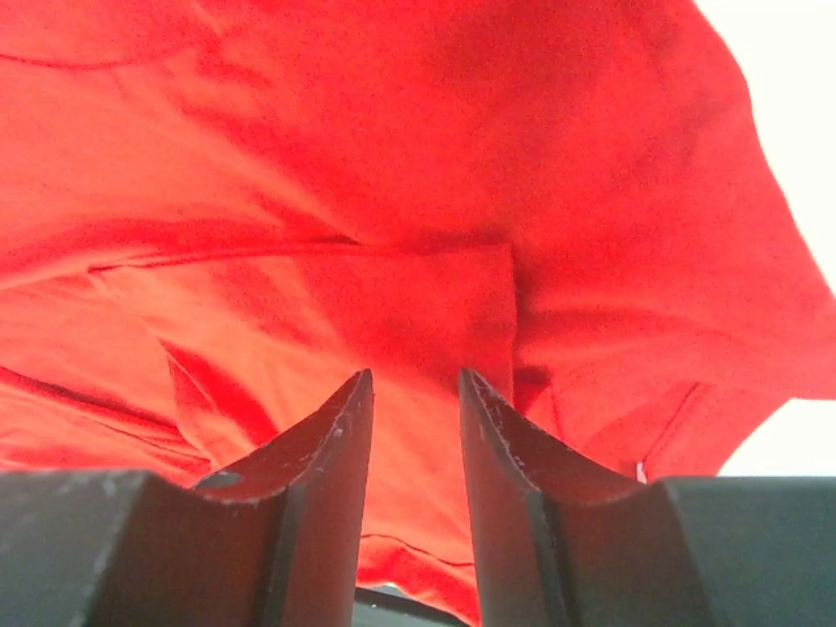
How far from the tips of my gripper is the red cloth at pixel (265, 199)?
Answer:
around 0.073 metres
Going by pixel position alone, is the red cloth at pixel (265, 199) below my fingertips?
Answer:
no
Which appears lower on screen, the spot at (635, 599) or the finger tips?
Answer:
the spot at (635, 599)
